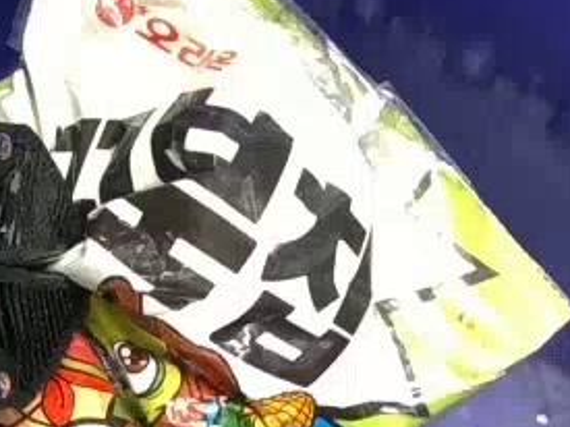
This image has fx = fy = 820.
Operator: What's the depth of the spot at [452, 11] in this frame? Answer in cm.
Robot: 32.5 centimetres
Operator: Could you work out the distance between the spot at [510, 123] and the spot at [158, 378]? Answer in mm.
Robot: 217 millimetres
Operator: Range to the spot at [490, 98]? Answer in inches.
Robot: 13.2 inches
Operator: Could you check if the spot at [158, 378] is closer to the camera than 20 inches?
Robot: yes
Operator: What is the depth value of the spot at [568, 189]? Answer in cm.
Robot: 31.8 centimetres
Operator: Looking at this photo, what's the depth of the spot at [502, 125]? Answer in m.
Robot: 0.331 metres
